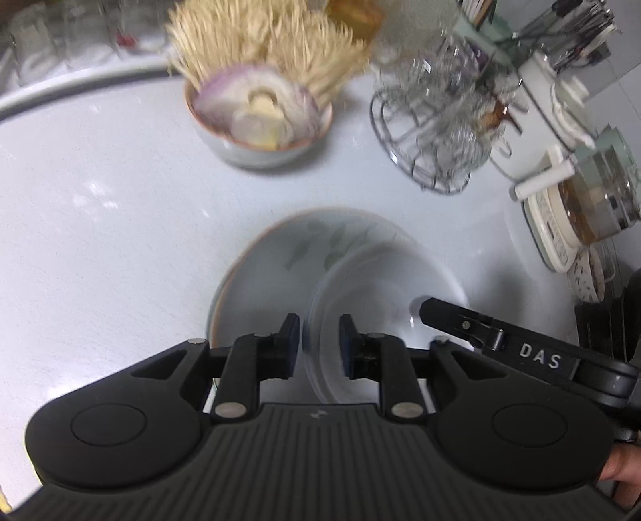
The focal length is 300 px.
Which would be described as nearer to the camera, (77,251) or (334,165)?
(77,251)

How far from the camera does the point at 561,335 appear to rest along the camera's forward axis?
0.404m

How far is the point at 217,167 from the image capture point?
0.246 m

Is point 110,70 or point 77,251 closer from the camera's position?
point 77,251

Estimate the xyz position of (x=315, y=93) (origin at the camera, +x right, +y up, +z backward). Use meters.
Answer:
(-0.003, 0.122, -0.209)

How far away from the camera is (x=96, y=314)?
0.174 m

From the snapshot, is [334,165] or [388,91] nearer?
[334,165]

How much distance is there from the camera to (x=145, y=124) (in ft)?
0.750

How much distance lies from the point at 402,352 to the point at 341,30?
0.263 meters

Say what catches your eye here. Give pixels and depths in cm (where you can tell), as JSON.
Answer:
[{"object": "leaf-patterned plate", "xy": [281, 257], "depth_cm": 20.6}, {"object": "white bowl", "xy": [385, 289]}, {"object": "white kettle", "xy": [553, 100], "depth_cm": 29.0}, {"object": "small bowl", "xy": [261, 136], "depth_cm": 18.8}]

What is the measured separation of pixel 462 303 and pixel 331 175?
17.8 cm

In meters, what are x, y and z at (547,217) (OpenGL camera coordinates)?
(0.399, 0.060, -0.410)

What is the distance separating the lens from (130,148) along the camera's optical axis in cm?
21.8

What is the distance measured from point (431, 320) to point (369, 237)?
0.088 metres

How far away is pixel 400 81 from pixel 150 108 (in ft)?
0.931

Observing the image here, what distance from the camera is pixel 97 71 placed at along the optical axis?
20.0 centimetres

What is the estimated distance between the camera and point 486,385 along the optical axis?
2.48 inches

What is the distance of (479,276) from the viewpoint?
337mm
